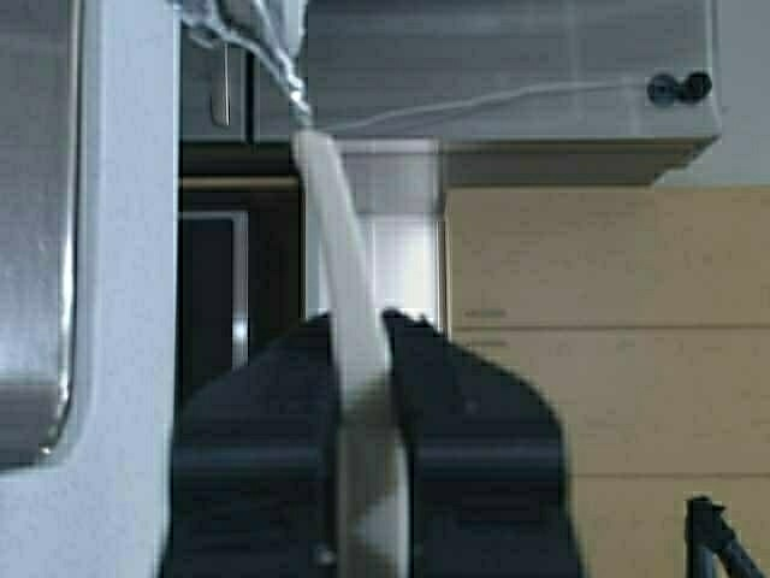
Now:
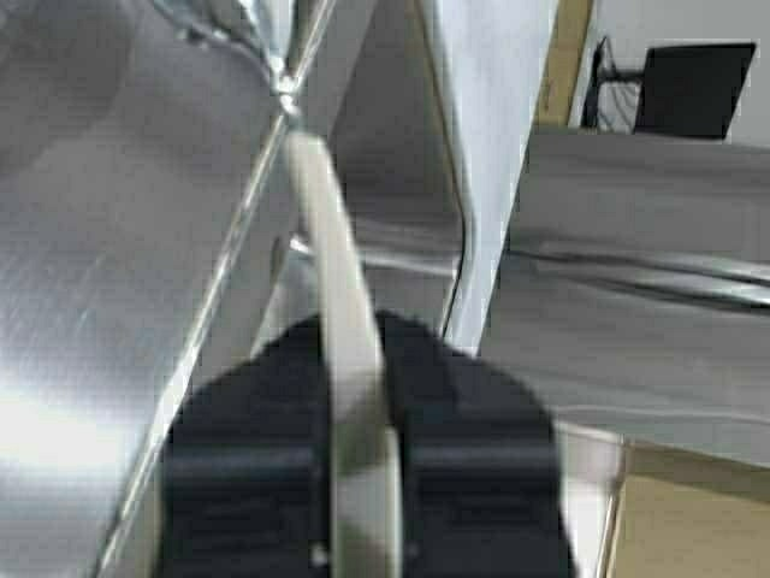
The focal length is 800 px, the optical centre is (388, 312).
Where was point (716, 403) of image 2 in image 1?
[504, 89]
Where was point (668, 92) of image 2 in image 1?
out of view
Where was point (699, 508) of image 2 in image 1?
[505, 209]
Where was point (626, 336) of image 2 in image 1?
[399, 34]
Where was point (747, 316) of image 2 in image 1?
out of view
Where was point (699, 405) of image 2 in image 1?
[487, 94]
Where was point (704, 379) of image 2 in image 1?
[488, 66]
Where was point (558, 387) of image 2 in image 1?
[337, 107]
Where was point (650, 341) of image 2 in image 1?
[426, 35]
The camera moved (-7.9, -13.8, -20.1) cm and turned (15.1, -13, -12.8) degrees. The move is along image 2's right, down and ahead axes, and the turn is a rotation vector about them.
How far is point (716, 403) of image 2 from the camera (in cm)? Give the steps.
Match in image 1: (504, 89)
Lens distortion: small
Without the rotation = (504, 89) rotated by (-15.1, 13, 12.8) degrees = (717, 350)
Disparity in y = 350 − 403 = -53 px
Pixels from centre = 350 − 312 = 38 px
Depth = (focal length × move down − pixels from centre × move ahead) ÷ disparity = (800 × (-13.8) − 38 × (-20.1)) ÷ (-53) = (-11040 − (-763.8)) ÷ (-53) = -10276.2 ÷ (-53) = 193.9 cm
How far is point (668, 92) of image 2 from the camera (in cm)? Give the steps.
Match in image 1: out of view, so can't triangulate
Estimated depth ≈ 247.1 cm
